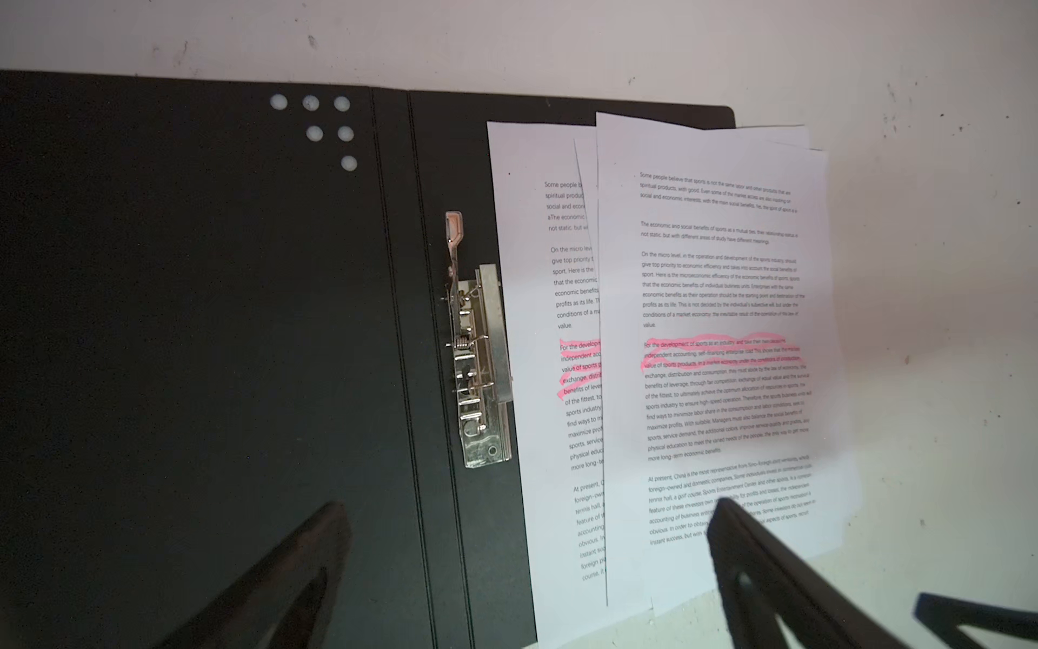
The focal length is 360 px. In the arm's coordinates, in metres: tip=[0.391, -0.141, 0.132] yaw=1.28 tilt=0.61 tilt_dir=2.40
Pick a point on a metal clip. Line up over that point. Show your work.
Metal clip: at (477, 365)
Where the gripper would land: (457, 431)
Offset right in the image ≈ 0.012 m
Offset up in the image ≈ 0.035 m
Image right, in the arm's axes = (cos(yaw), sin(yaw)) = (cos(1.28), sin(1.28)) = (0.287, 0.958)
Image up, in the arm's axes = (-sin(yaw), cos(yaw)) = (-0.958, 0.287)
Move = offset right × image right + offset up × image up = 0.012 × (0.287, 0.958) + 0.035 × (-0.958, 0.287) = (-0.030, 0.022) m
Goal = tip + move = (0.391, -0.141) + (-0.030, 0.022) = (0.361, -0.119) m
Distance to move = √((-0.030)² + 0.022²) = 0.037 m
Lined up to begin with (within 0.02 m)? 0.037 ≥ 0.02, so no
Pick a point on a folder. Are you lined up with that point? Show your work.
Folder: at (224, 337)
Where the gripper would land: (457, 431)
Offset right in the image ≈ -0.114 m
Offset up in the image ≈ 0.050 m
Image right, in the arm's axes = (cos(yaw), sin(yaw)) = (cos(1.28), sin(1.28)) = (0.287, 0.958)
Image up, in the arm's axes = (-sin(yaw), cos(yaw)) = (-0.958, 0.287)
Move = offset right × image right + offset up × image up = -0.114 × (0.287, 0.958) + 0.050 × (-0.958, 0.287) = (-0.081, -0.095) m
Goal = tip + move = (0.391, -0.141) + (-0.081, -0.095) = (0.310, -0.236) m
Distance to move = √((-0.081)² + (-0.095)²) = 0.125 m
Lined up (within 0.02 m)? 0.125 ≥ 0.02, so no
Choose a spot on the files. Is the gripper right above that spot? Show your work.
Files: at (724, 281)
Where the gripper would land: (457, 431)
Offset right in the image ≈ 0.195 m
Offset up in the image ≈ 0.089 m
Image right, in the arm's axes = (cos(yaw), sin(yaw)) = (cos(1.28), sin(1.28)) = (0.287, 0.958)
Image up, in the arm's axes = (-sin(yaw), cos(yaw)) = (-0.958, 0.287)
Move = offset right × image right + offset up × image up = 0.195 × (0.287, 0.958) + 0.089 × (-0.958, 0.287) = (-0.029, 0.212) m
Goal = tip + move = (0.391, -0.141) + (-0.029, 0.212) = (0.362, 0.071) m
Distance to move = √((-0.029)² + 0.212²) = 0.214 m
Lined up (within 0.02 m)? 0.214 ≥ 0.02, so no
